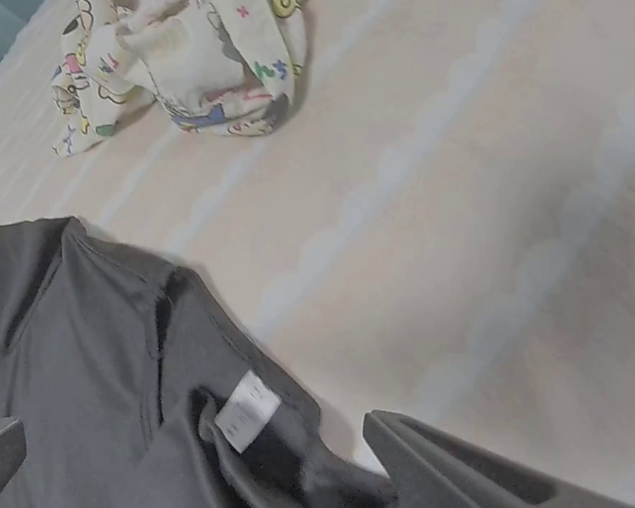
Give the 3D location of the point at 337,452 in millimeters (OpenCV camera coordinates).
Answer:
(12, 80, 147)

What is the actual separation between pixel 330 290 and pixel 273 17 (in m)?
0.15

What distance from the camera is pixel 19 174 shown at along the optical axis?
0.36 meters

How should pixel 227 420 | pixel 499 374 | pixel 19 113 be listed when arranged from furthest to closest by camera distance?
1. pixel 19 113
2. pixel 227 420
3. pixel 499 374

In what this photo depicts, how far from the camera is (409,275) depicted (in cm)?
16.1

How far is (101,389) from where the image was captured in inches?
7.63

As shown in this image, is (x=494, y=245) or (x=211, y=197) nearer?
(x=494, y=245)

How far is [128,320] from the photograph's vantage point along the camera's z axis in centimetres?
20.2

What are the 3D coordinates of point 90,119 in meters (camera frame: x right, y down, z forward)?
(-0.185, -0.116, 0.260)

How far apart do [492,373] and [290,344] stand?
3.28 inches

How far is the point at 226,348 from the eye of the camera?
178 millimetres

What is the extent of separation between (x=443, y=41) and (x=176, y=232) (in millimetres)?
187

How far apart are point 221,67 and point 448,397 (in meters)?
0.19

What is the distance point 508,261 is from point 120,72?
0.22 meters

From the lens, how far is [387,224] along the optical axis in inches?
6.73

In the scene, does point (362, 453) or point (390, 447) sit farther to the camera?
point (362, 453)

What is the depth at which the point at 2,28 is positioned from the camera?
34.42 inches

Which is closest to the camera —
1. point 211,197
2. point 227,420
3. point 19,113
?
point 227,420

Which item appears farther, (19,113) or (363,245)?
(19,113)

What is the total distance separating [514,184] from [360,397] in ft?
0.35

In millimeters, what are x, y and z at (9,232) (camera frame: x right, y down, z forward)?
(-265, -18, 250)

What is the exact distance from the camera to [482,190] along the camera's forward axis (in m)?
0.16

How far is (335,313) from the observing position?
0.17 m
